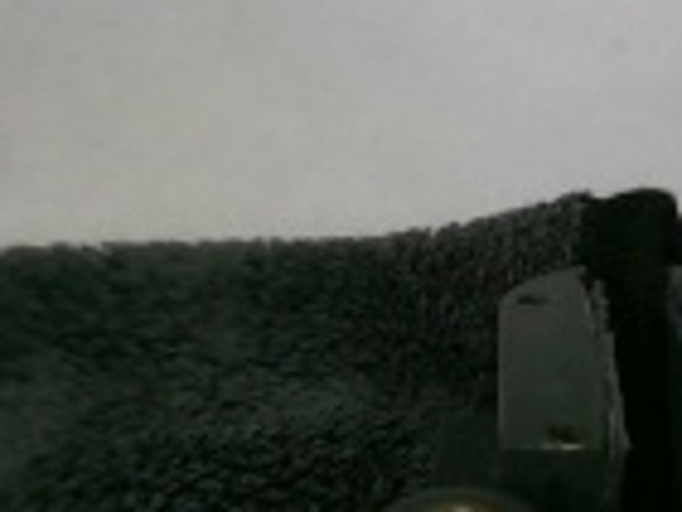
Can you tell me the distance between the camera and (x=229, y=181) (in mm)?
172

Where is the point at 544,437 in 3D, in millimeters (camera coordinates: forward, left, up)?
(80, -16, -14)

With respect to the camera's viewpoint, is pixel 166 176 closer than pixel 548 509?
No

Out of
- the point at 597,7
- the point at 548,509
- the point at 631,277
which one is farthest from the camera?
the point at 597,7

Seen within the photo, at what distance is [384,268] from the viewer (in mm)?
134

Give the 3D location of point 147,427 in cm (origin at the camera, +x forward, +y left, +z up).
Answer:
(13.4, 2.3, -2.1)

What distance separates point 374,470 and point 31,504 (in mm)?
42

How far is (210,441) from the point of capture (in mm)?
128

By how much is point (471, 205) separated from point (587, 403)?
77 millimetres

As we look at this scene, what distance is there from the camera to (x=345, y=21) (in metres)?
0.182

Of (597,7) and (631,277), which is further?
(597,7)

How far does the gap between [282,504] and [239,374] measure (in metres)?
0.024

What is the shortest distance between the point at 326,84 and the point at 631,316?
0.080 meters

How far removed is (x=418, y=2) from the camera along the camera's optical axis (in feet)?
0.591

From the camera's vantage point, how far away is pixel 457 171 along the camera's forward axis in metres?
0.161

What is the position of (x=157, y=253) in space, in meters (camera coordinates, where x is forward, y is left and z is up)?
(0.152, 0.024, 0.000)

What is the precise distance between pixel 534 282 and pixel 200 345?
0.051m

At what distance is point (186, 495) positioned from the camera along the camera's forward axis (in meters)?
0.122

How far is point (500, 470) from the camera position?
82mm

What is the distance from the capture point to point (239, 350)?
0.455ft

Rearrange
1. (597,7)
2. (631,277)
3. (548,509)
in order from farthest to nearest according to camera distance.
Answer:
(597,7), (631,277), (548,509)

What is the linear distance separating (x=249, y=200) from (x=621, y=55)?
0.063 m

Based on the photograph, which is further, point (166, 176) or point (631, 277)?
point (166, 176)
